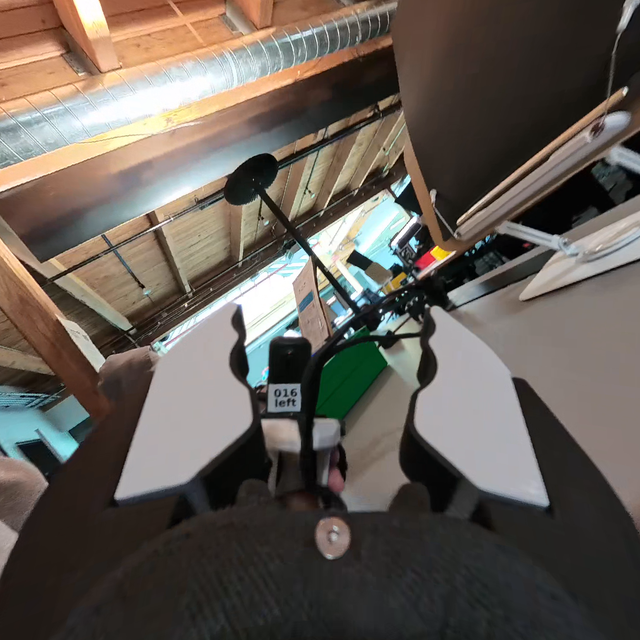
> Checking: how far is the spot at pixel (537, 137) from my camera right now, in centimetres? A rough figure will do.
Roughly 33 cm from the viewpoint.
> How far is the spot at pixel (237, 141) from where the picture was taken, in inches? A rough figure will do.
It's about 105 in away.
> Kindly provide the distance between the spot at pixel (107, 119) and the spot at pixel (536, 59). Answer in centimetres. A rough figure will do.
The distance is about 236 cm.
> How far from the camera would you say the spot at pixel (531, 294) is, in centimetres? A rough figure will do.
Somewhere near 44 cm.
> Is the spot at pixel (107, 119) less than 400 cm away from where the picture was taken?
Yes.
